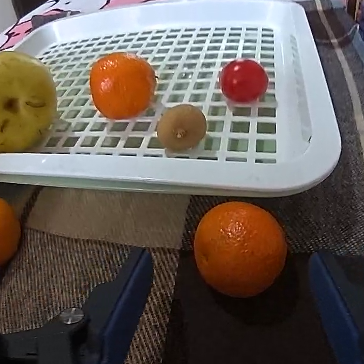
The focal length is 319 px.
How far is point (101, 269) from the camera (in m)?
0.140
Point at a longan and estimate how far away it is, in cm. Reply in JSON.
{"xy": [181, 128], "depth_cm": 16.3}
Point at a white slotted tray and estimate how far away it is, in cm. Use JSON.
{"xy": [313, 157], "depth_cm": 13.6}
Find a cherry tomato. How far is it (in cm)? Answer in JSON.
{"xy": [243, 80], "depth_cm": 18.9}
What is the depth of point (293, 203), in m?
0.161
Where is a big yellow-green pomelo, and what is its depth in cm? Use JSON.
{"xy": [7, 103], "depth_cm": 15.2}
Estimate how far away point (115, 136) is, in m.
0.192
